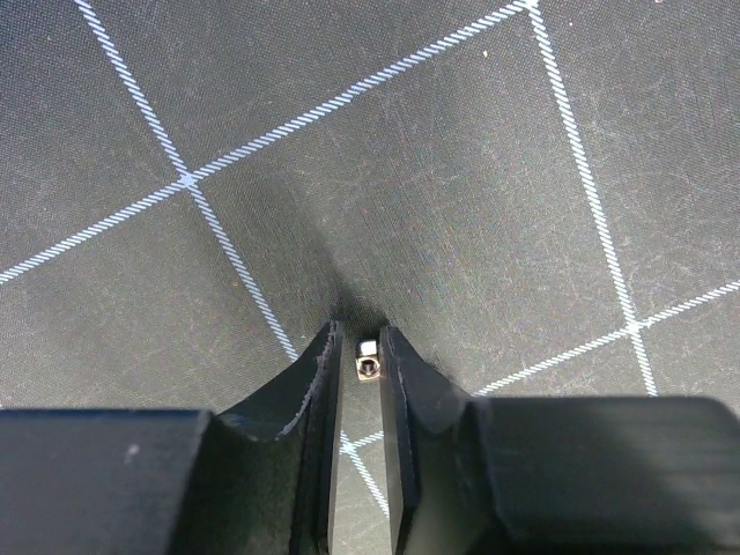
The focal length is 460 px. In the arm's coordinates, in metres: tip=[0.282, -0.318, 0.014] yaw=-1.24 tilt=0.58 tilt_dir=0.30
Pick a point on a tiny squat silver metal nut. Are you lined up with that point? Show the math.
Tiny squat silver metal nut: pixel (368, 364)
Spot straight below the gripper: (360, 330)
Error right in the picture ≈ 0.003 m
Error up in the picture ≈ -0.013 m
Picture right, in the arm's axes = (cos(yaw), sin(yaw)) = (cos(-1.24), sin(-1.24)) = (0.325, -0.946)
Picture up, in the arm's axes = (-sin(yaw), cos(yaw)) = (0.946, 0.325)
Move = error right * picture right + error up * picture up = 0.003 * (0.325, -0.946) + (-0.013) * (0.946, 0.325) = (-0.011, -0.007) m
Target = tip + move = (0.282, -0.318) + (-0.011, -0.007) = (0.271, -0.325) m
Length of the move = sqrt((-0.011)^2 + (-0.007)^2) = 0.013 m
Lined up (within 0.02 m)? 0.013 < 0.02, so yes
